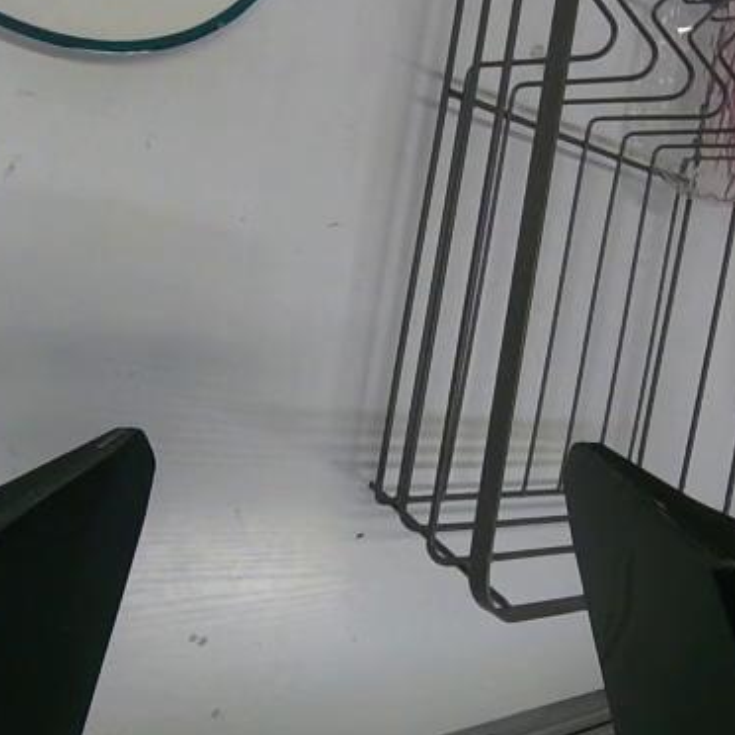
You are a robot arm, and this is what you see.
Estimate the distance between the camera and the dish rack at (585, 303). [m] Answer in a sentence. Its depth is about 0.463 meters.
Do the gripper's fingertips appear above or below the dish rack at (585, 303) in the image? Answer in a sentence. The gripper's fingertips appear below the dish rack at (585, 303) in the image.
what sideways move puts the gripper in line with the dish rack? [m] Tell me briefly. 0.123 meters right.
